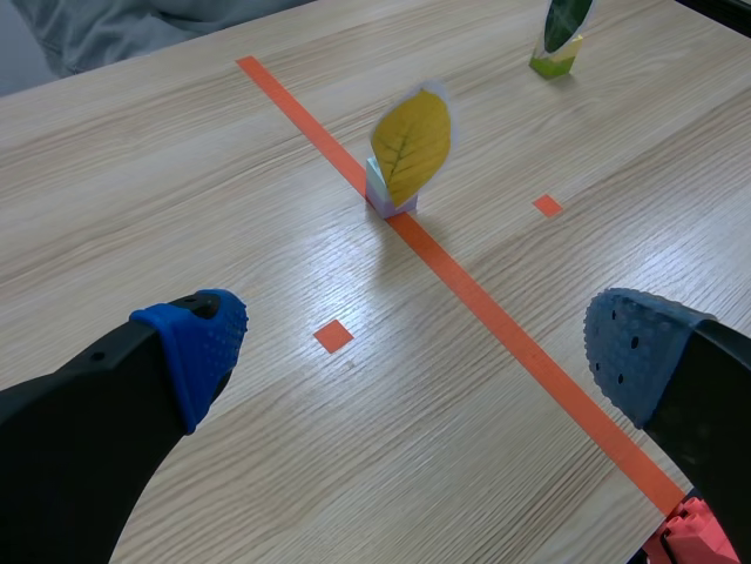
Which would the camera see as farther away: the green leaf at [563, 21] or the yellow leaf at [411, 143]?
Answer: The green leaf sits farther back.
